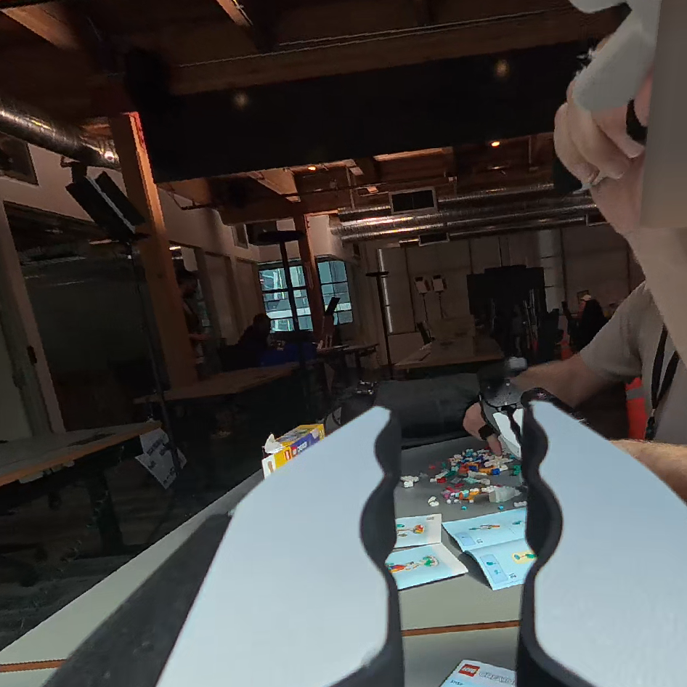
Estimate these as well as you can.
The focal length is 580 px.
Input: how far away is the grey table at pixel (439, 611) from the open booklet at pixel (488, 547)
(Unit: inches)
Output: Somewhere around 5.5 inches.
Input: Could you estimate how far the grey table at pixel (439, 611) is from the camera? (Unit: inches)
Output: Roughly 23.0 inches.
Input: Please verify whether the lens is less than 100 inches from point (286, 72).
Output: No
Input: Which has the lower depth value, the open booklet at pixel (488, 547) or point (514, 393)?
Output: Going with the open booklet at pixel (488, 547).
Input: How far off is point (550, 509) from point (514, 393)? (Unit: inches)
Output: That's roughly 38.6 inches.
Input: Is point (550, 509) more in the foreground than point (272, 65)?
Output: Yes
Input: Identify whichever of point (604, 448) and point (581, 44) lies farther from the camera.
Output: Point (581, 44) lies farther out.
